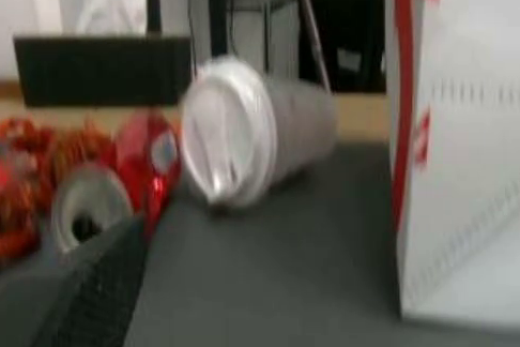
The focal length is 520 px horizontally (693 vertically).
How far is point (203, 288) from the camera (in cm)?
32.2
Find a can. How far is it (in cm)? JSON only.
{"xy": [91, 199], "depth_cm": 33.6}
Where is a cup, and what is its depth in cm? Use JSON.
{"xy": [256, 127], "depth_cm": 39.5}
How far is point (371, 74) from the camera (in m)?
2.478
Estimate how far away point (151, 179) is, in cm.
39.9
